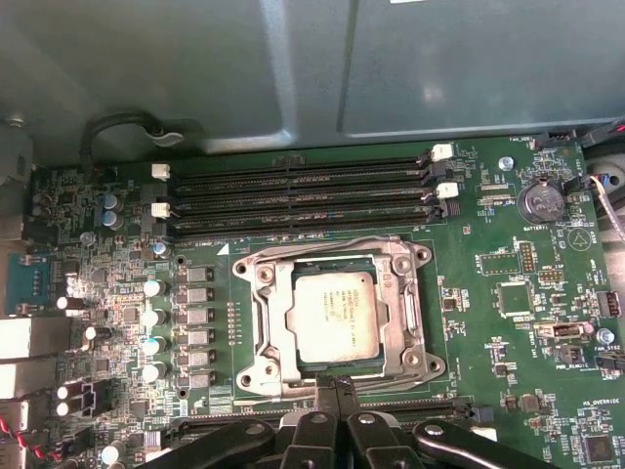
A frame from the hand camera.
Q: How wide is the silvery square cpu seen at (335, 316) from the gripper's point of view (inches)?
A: 1.6 inches
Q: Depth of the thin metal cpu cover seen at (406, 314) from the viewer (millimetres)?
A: 191 millimetres
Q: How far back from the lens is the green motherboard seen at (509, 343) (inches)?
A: 7.6 inches
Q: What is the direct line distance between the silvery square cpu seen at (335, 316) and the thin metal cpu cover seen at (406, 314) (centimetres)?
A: 3.5 centimetres
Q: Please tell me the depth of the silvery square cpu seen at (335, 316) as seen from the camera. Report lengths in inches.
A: 7.4 inches
